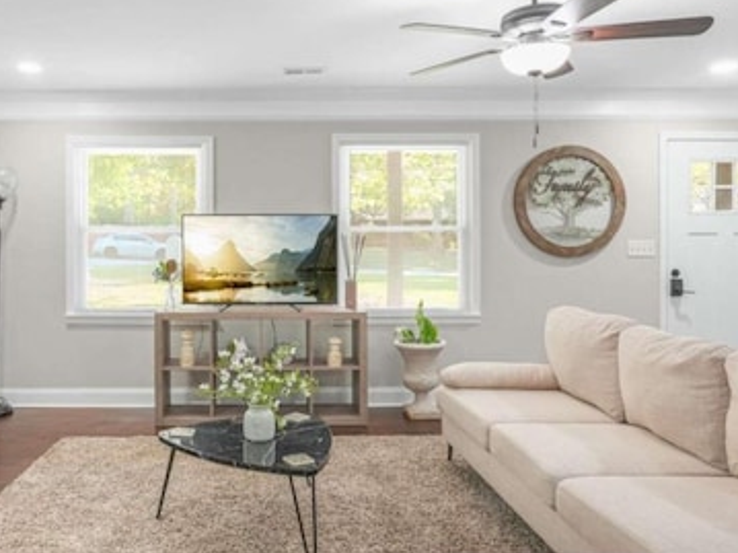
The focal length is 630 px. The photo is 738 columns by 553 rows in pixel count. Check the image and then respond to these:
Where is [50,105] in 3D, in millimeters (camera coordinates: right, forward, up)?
(-2452, 4495, 1314)

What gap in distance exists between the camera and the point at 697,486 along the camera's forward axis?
237 cm

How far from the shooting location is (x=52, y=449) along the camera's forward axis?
3.66m

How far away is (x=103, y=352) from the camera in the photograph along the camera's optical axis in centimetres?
473

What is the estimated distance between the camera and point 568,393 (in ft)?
11.9

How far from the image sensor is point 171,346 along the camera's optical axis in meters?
4.72

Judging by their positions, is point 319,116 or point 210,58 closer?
point 210,58

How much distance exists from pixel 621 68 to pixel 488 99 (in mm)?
933

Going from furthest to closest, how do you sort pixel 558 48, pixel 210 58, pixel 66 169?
1. pixel 66 169
2. pixel 210 58
3. pixel 558 48

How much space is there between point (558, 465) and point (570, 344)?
1105 mm

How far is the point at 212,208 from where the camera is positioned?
4.77 metres

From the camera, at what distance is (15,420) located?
4.25 metres

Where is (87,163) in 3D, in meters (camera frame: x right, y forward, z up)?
(-2.23, 4.68, 0.89)

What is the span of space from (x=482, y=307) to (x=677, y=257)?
159 centimetres

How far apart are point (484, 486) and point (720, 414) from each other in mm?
1248

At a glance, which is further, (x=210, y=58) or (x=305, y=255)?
(x=305, y=255)

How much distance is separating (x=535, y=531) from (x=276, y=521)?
42.6 inches

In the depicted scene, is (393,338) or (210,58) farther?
(393,338)

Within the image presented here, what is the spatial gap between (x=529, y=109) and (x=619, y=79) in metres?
0.64

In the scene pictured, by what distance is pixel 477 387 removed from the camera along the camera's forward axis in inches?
145

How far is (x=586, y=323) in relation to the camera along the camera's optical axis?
137 inches

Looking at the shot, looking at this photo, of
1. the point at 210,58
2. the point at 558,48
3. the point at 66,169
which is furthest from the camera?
the point at 66,169

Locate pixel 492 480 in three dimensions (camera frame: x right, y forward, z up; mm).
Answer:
(544, 3116, -935)
